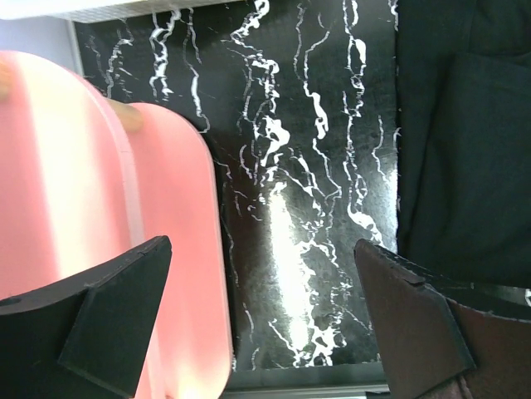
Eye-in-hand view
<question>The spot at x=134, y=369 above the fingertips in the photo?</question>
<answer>No</answer>
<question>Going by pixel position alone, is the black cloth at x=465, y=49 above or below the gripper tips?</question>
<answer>Above</answer>
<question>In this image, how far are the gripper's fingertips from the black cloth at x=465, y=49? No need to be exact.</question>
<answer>Around 34 cm</answer>
